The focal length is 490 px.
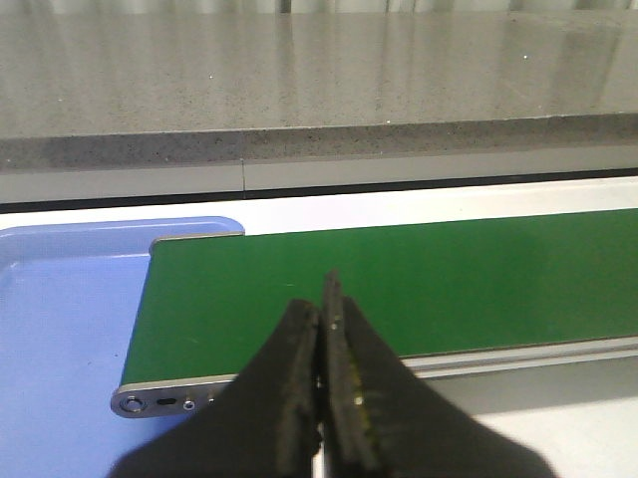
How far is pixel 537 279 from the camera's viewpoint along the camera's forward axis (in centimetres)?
38.7

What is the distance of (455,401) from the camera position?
37.4 centimetres

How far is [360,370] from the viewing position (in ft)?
0.265

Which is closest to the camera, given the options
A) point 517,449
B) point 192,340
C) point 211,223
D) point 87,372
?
point 517,449

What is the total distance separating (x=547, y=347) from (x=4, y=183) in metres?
0.575

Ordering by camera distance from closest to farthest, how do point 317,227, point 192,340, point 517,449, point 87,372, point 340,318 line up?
1. point 517,449
2. point 340,318
3. point 192,340
4. point 87,372
5. point 317,227

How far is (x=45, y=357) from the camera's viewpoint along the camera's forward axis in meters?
0.398

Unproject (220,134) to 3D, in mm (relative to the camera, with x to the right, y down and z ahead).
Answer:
(-113, -93, 557)

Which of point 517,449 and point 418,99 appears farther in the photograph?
point 418,99

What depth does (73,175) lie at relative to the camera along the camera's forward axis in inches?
22.32

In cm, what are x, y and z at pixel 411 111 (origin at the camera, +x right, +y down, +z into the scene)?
(11.3, -13.1, 60.7)

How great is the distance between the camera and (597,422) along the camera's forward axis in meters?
0.362

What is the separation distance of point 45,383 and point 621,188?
0.674 m

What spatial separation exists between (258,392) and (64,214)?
57.4cm

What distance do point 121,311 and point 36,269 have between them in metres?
0.117

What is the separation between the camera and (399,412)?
0.069m

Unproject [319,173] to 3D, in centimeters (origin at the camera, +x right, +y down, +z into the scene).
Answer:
(0.0, -5.4, 60.7)

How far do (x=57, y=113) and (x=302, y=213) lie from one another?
316mm

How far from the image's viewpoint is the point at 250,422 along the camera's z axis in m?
0.068

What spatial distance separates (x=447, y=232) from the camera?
442 mm

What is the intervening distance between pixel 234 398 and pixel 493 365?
0.306 metres

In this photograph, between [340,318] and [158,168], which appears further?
[158,168]

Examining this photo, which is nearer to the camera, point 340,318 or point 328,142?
point 340,318
